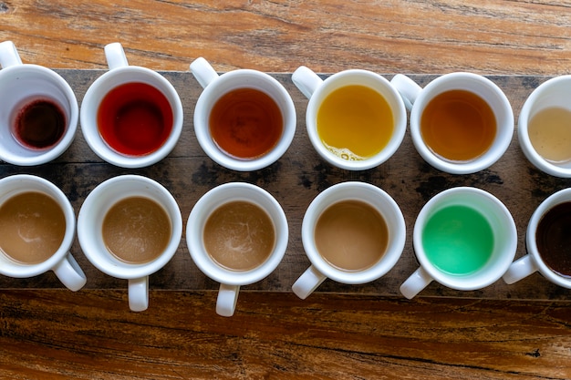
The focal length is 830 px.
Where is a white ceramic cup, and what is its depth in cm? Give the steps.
Location: (98, 242)
Endpoints: (119, 177), (136, 310)
Span in the image = √((136 − 119)² + (310 − 177)²) = 134 px
True span ≈ 8.2 cm
Depth = focal length × true span / span in the image = 830 × 8.2 / 134 = 50.8 cm
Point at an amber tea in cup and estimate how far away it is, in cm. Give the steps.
Location: (458, 125)
Endpoints: (420, 117), (495, 133)
Span in the image = √((495 − 420)² + (133 − 117)²) = 77 px
True span ≈ 5.0 cm
Depth = focal length × true span / span in the image = 830 × 5.0 / 77 = 53.9 cm
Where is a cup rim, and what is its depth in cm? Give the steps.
Location: (351, 195)
Endpoints: (318, 194), (391, 268)
Span in the image = √((391 − 318)² + (268 − 194)²) = 104 px
True span ≈ 6.3 cm
Depth = focal length × true span / span in the image = 830 × 6.3 / 104 = 50.3 cm
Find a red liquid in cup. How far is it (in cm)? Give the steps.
Location: (135, 118)
Endpoints: (98, 114), (171, 124)
Span in the image = √((171 − 98)² + (124 − 114)²) = 74 px
True span ≈ 4.8 cm
Depth = focal length × true span / span in the image = 830 × 4.8 / 74 = 53.8 cm
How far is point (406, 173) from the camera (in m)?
0.532
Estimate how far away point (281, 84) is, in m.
0.537
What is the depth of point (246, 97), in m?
0.540
